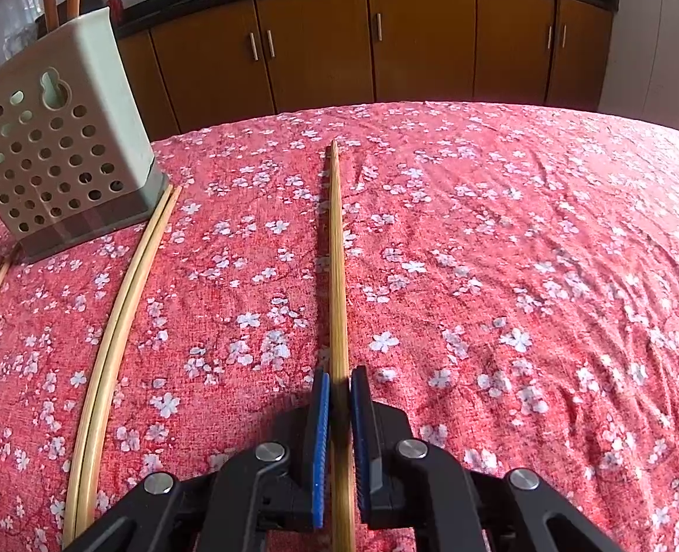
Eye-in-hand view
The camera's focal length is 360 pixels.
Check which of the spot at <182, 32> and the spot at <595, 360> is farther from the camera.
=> The spot at <182, 32>
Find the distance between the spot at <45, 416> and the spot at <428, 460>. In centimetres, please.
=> 17.4 centimeters
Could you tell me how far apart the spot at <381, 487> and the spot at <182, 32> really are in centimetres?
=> 137.6 centimeters
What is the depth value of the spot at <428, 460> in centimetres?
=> 7.2 centimeters
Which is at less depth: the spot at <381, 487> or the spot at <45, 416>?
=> The spot at <381, 487>
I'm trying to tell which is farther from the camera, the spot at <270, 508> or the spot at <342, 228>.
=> The spot at <342, 228>
